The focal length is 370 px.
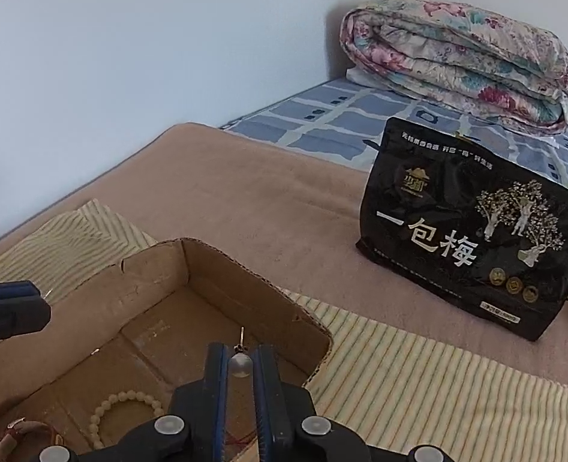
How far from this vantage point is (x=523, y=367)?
284 millimetres

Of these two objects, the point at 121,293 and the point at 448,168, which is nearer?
the point at 121,293

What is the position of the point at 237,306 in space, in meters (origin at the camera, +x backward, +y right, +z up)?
(-0.299, -0.038, -0.062)

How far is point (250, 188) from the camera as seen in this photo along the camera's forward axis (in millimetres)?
501

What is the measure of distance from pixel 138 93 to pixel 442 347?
550mm

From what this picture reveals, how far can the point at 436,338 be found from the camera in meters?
0.312

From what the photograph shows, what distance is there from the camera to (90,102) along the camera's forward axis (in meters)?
0.467

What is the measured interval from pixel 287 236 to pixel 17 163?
1.215 ft

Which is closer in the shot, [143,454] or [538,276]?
[143,454]

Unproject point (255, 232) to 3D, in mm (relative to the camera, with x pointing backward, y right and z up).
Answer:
(-422, -33, -2)

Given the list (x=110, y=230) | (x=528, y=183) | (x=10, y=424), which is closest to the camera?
(x=10, y=424)

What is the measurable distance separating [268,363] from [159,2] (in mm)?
600

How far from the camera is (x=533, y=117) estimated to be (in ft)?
2.753

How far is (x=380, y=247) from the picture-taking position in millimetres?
384

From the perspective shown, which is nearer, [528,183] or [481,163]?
[528,183]

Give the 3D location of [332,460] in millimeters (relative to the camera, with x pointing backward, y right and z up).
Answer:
(-66, 12, -47)

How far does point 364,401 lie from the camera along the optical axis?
258 millimetres

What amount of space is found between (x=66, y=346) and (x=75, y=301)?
0.040 metres

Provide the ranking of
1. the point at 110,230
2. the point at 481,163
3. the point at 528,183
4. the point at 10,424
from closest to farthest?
the point at 10,424, the point at 528,183, the point at 481,163, the point at 110,230

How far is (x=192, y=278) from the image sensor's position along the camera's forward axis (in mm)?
328

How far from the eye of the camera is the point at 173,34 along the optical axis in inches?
21.65

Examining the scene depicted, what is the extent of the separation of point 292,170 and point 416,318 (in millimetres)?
294

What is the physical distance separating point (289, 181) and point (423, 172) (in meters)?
0.219
